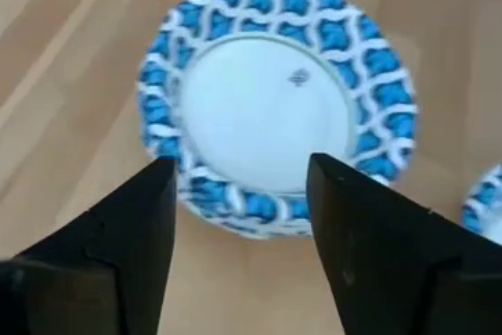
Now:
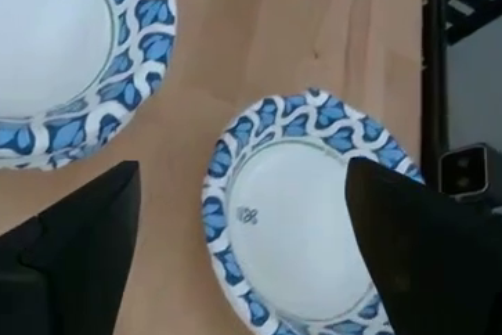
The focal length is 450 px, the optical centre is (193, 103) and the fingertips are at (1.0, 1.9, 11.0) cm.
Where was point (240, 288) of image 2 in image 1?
out of view
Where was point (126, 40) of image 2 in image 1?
[367, 121]
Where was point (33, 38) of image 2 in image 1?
[287, 125]
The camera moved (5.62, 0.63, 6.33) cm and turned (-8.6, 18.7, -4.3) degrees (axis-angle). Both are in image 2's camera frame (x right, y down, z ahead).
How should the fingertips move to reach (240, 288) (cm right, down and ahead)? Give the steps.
In image 1: out of view, so can't triangulate
Depth by eye ≈ 25.3 cm
Right of the camera = (x - centre x) · depth / focal length = (240 - 193) · 25.3 / 450 = 2.6 cm
Down from the camera = (y - centre y) · depth / focal length = (288 - 103) · 25.3 / 450 = 10.4 cm
Offset = (right, down, depth) - fingertips = (2.6, 10.4, 25.3) - (1.0, 1.9, 11.0) = (1.6, 8.5, 14.3) cm
Between the fingers? no
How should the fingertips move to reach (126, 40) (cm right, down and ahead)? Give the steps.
In image 1: (367, 121)
Lens distortion: small
With the camera's turn undone = (367, 121) rotated by (8.6, -18.7, 4.3) degrees = (213, 61)
Shift in x = 213 - 126 = 87 px
Pixels from centre = 213 - 193 = 20 px
Depth = (focal length · move right - pixels from centre · move ahead) / shift = (450 · 5.62 - 20 · 6.33) / 87 = (2529 - 126.6) / 87 = 2402.4 / 87 = 27.6 cm
Right of the camera = (x - centre x) · depth / focal length = (126 - 193) · 27.6 / 450 = -4.1 cm
Down from the camera = (y - centre y) · depth / focal length = (40 - 103) · 27.6 / 450 = -3.9 cm
Offset = (right, down, depth) - fingertips = (-4.1, -3.9, 27.6) - (1.0, 1.9, 11.0) = (-5.1, -5.8, 16.6) cm
Between the fingers? no
